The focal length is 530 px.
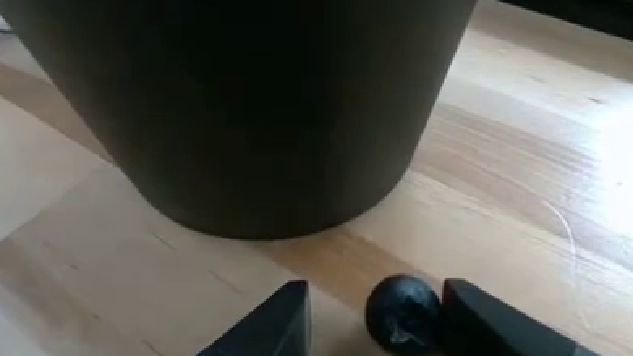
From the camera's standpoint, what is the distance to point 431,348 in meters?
0.092

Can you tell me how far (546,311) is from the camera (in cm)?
10.1

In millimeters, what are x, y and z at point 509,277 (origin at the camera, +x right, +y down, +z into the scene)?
(40, 20, 105)

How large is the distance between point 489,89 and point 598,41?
0.048 m

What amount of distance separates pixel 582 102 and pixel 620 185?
0.099ft

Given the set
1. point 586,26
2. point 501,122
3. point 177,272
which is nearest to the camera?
point 177,272

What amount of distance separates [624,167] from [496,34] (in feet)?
0.199

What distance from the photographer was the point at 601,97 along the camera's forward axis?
14.8 cm

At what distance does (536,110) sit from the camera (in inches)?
5.64

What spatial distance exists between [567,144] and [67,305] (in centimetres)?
12.3

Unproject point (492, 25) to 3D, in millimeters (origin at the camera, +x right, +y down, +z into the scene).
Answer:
(58, -50, 172)

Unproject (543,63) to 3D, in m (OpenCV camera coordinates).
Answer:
(0.068, -0.034, 0.158)

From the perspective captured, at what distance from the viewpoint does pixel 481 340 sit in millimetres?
82

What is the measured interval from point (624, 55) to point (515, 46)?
0.111 ft

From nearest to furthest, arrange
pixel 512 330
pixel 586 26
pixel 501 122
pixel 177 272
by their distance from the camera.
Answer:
1. pixel 512 330
2. pixel 177 272
3. pixel 501 122
4. pixel 586 26

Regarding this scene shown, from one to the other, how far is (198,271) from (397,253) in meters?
0.042

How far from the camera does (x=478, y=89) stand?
14.9cm

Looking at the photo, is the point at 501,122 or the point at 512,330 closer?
the point at 512,330

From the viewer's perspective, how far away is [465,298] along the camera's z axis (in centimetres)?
9.3

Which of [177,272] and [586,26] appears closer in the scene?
[177,272]

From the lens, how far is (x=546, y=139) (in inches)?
5.35

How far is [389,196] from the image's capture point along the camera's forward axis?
4.68 inches

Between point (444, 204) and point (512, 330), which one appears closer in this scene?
point (512, 330)
